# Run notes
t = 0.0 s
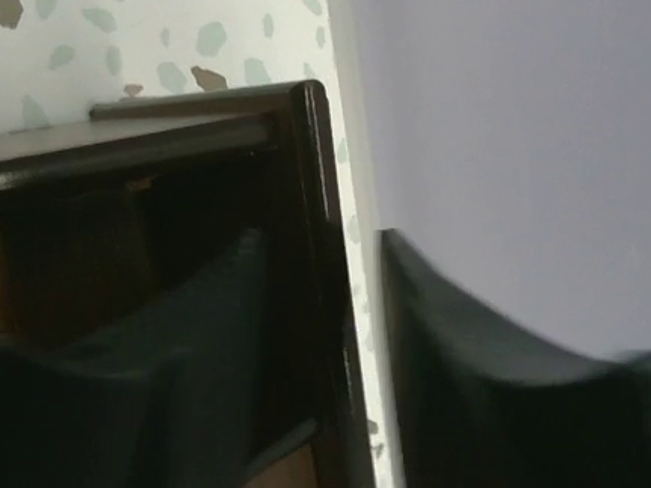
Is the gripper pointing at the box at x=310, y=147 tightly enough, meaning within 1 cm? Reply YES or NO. NO
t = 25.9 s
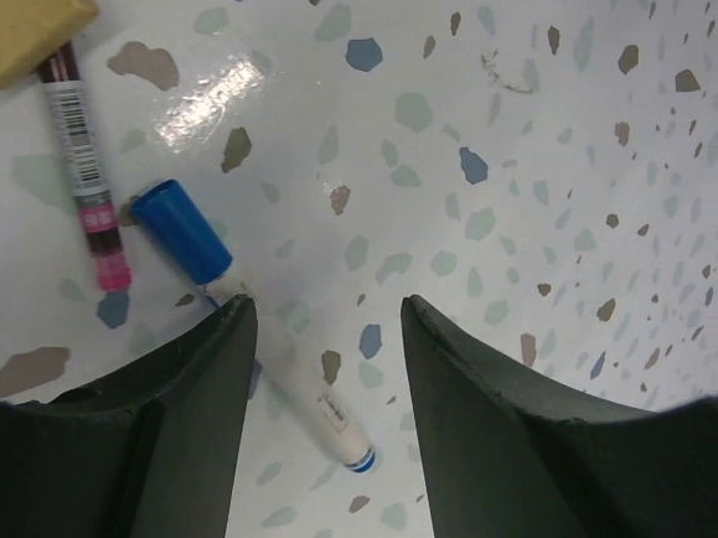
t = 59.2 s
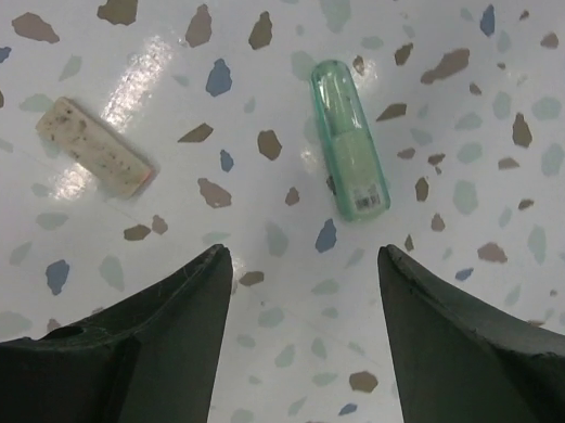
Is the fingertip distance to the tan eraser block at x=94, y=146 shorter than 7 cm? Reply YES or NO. NO
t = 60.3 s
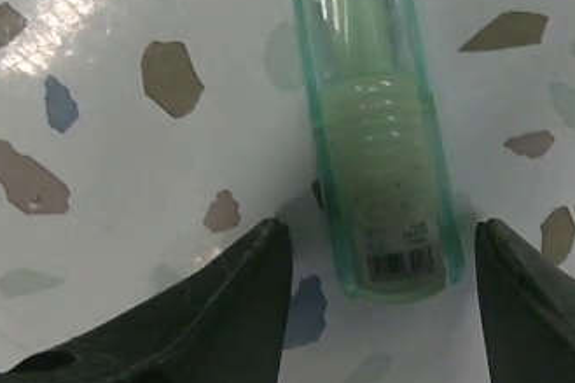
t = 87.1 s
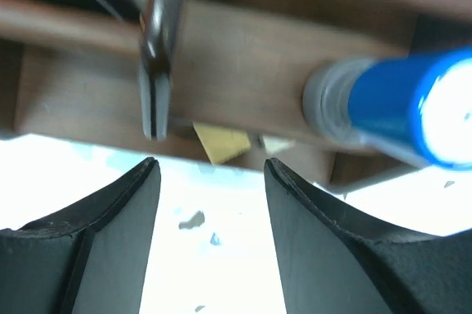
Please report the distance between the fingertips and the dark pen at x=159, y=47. About 8.7 cm
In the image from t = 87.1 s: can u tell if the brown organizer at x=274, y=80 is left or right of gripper Right
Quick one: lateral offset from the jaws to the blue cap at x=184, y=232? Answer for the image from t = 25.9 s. Left: 4.2 cm
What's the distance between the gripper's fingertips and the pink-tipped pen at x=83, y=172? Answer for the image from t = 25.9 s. About 7.8 cm
